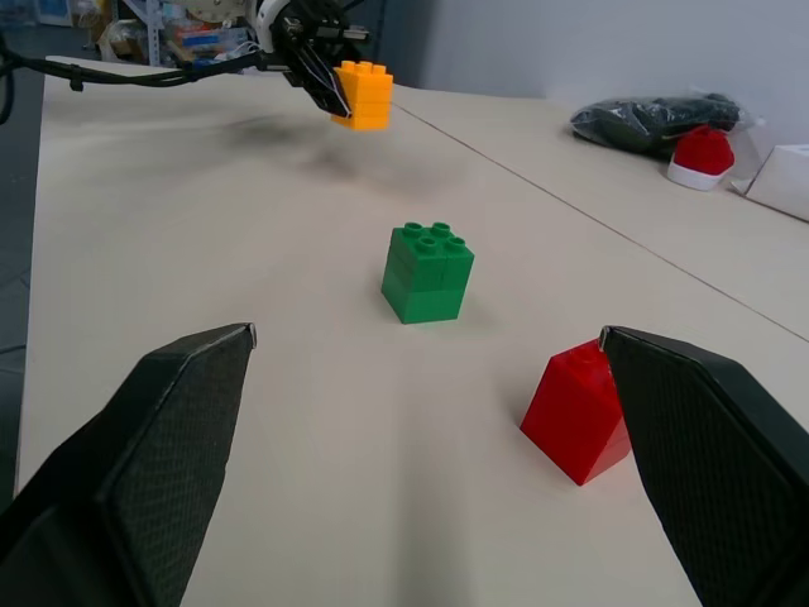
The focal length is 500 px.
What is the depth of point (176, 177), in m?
0.329
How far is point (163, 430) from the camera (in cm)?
6.3
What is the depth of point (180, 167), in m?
0.344
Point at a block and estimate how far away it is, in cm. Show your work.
Location: (574, 417)
Opposite edges: (547, 366), (610, 466)
Size in pixels = √((610 - 547)² + (466 - 366)²) = 118 px
Real size ≈ 4.3 cm
Distance from the camera = focal length · real size / size in pixels = 500 · 4.3 / 118 = 18.2 cm
